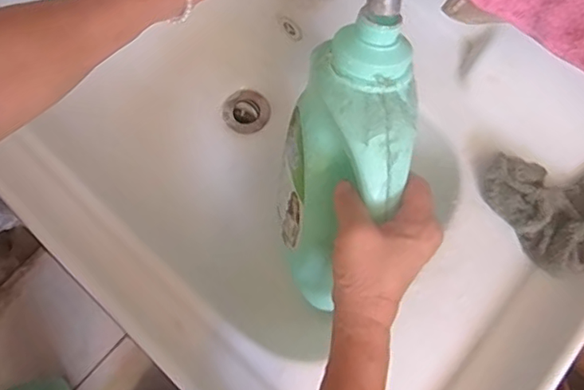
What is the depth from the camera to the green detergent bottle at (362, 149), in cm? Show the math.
Opposite edges: (371, 17), (320, 312)
True span parallel to the image plane ~ 23.6 cm
Apparent span = sqrt((371 - 320)**2 + (312 - 17)**2) = 299 px
Focal length ~ 540 px
Depth = focal length * true span / apparent span = 540 * 23.6 / 299 = 42.6 cm
